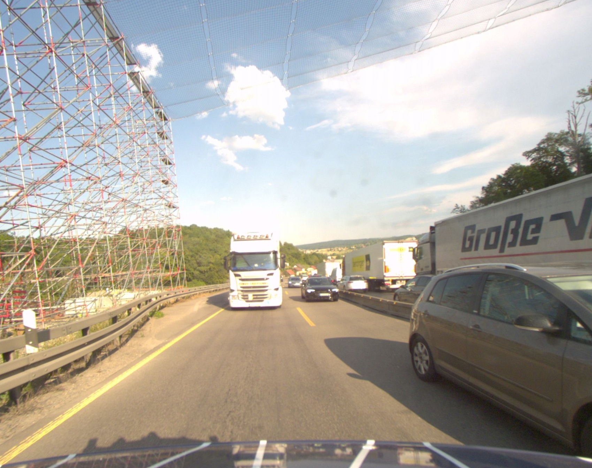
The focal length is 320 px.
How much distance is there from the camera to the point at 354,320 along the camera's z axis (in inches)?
447

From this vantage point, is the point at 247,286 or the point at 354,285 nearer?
the point at 247,286

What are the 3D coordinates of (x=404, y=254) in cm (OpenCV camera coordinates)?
(796, 167, 2481)

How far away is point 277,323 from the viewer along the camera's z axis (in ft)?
36.0

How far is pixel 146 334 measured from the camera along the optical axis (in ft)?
29.3

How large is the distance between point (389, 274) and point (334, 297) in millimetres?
7278

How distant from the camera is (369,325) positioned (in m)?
10.2

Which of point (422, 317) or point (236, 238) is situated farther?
point (236, 238)

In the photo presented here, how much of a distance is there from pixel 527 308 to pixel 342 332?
507 centimetres

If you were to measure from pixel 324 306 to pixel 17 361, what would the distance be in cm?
1391

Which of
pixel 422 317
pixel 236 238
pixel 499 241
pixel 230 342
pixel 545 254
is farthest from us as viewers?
pixel 236 238

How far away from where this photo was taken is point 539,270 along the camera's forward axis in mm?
10728

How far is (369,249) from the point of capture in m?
28.5

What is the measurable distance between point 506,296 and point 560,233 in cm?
774

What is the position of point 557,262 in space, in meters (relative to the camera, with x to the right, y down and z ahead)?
(7.65, 0.91, 10.27)

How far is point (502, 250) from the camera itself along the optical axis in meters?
12.6

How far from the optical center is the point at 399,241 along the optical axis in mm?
24896

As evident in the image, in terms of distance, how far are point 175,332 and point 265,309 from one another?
6750 mm

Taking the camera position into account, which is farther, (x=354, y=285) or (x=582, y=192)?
(x=354, y=285)

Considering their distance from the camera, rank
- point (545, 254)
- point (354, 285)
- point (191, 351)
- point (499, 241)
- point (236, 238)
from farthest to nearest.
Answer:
point (354, 285) → point (236, 238) → point (499, 241) → point (545, 254) → point (191, 351)

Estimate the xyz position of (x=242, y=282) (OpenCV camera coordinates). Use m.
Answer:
(-2.51, 2.21, 14.18)

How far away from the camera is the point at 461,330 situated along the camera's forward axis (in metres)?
3.60

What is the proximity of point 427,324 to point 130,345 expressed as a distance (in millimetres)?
6951
